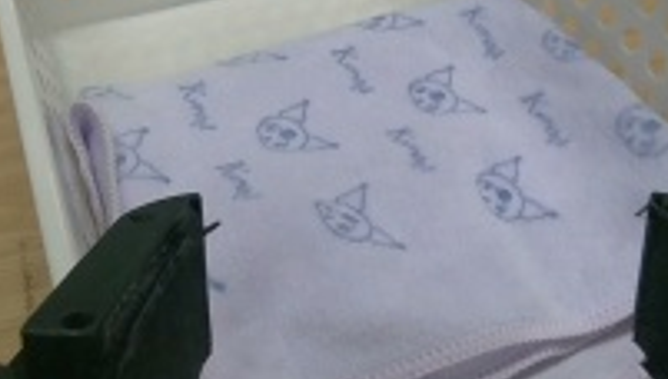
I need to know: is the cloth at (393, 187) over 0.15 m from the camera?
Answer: Yes
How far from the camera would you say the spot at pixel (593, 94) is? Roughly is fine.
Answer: 0.27 m
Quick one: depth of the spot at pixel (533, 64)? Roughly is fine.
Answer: 0.28 m
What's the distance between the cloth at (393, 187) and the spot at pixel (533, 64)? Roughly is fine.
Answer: 0.09 m
